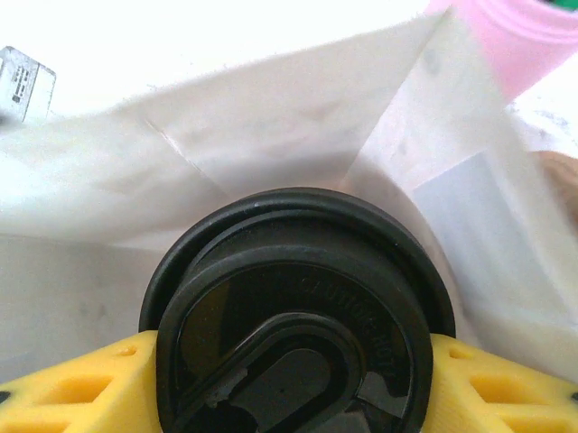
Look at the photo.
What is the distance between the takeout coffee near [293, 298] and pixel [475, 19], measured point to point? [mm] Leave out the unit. 221
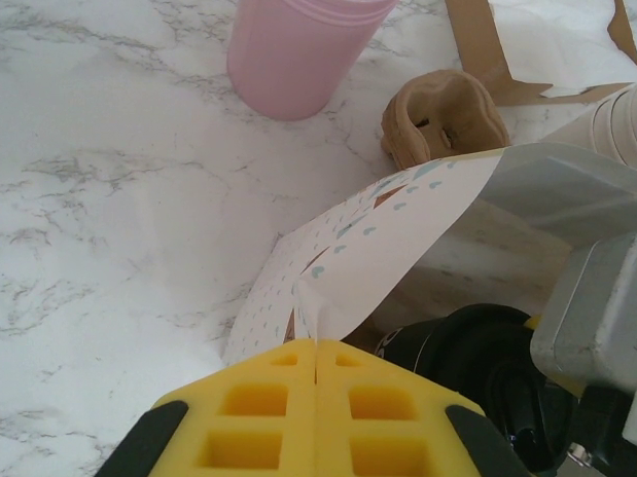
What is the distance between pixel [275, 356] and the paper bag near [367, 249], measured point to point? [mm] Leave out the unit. 59
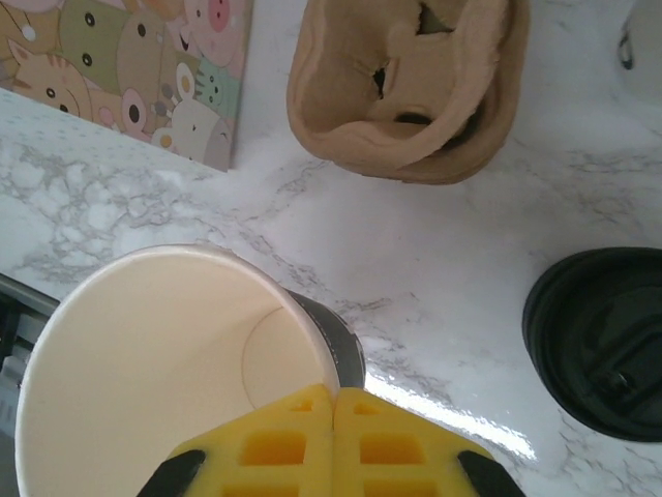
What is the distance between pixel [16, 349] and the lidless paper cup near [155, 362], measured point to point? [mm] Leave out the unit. 325
